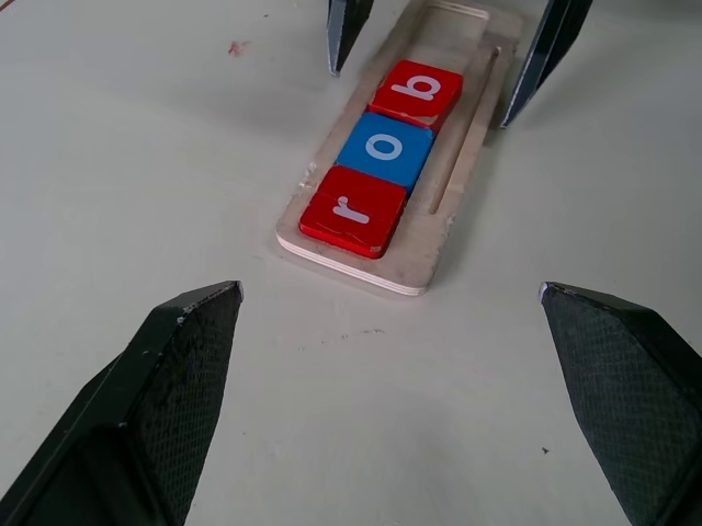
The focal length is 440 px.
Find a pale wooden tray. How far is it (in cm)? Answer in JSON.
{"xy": [472, 38], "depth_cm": 21.1}
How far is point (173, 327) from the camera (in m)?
0.070
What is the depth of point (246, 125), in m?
0.183
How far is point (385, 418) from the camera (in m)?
0.134
